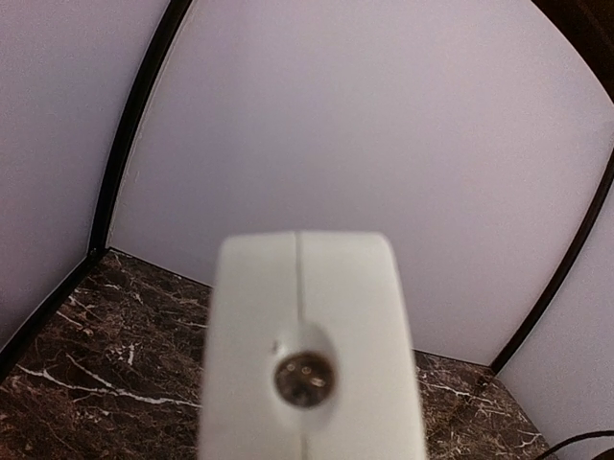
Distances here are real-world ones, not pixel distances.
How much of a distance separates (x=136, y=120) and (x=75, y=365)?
421mm

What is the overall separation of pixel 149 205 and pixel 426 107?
588mm

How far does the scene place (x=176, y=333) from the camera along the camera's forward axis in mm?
480

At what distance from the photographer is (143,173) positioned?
0.580 meters

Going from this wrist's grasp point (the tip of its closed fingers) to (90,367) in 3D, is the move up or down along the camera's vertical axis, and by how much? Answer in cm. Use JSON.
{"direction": "down", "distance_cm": 11.9}

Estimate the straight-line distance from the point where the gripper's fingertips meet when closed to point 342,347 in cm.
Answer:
4.4

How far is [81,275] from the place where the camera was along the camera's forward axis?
506mm

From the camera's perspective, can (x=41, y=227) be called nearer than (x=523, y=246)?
Yes

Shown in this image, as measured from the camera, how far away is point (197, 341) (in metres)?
0.487

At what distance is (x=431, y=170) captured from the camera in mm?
651

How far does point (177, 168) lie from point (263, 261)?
0.570m

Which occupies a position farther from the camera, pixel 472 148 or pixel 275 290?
pixel 472 148

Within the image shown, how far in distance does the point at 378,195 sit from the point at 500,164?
0.325m

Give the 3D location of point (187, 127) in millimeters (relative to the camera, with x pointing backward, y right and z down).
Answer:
(-562, -204, -190)

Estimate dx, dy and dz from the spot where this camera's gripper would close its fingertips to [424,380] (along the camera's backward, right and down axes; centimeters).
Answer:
(-56.4, 28.2, 28.4)

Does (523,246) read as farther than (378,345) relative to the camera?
Yes

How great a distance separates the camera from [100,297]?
45.7cm

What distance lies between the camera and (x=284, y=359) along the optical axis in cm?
6.1

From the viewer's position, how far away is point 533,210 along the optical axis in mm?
726

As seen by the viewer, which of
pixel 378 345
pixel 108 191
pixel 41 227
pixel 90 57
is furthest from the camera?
pixel 108 191

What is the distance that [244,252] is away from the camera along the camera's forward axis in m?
0.076

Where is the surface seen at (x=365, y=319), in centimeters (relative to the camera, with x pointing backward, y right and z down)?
(-6.6, 1.4, 1.8)

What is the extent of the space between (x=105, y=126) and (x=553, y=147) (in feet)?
3.317

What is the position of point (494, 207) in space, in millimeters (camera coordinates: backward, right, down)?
(-704, 476, -59)

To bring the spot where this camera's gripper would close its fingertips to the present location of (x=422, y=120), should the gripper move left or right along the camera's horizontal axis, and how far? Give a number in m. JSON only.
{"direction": "right", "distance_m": 0.248}

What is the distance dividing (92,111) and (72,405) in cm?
39.5

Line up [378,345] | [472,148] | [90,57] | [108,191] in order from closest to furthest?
[378,345] → [90,57] → [108,191] → [472,148]
